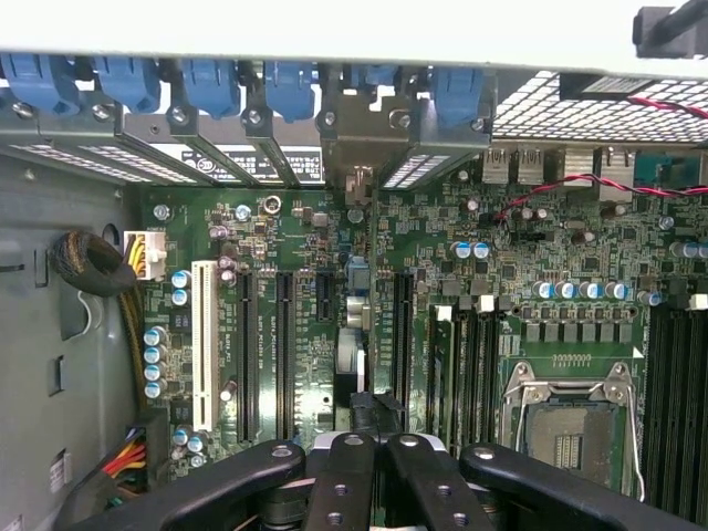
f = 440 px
Prompt: Is the gap between the camera and the surface at [151, 66] smaller than 13 centimetres?
Response: Yes

Prompt: please estimate depth for the surface at [408, 253]
Answer in centimetres. No need to be exact. Leave out the unit.
Response: 23

Prompt: Need the camera-distance difference: the surface at [25, 167] minus the surface at [302, 69]. Answer in centimetres. No need to be exact. Leave out the unit.
Response: 4

Prompt: What's the distance from my viewpoint to the surface at [266, 33] (centimetres)? No need to be exact. Leave out the unit.
Response: 7

Prompt: What is the distance between the camera and the surface at [112, 302] (centimetres)? No need to be exact. Leave out the unit.
Response: 21

Prompt: Estimate the distance from the camera to the surface at [523, 108]. Answer in centimetres. No need to be exact. Leave out the unit.
Response: 15

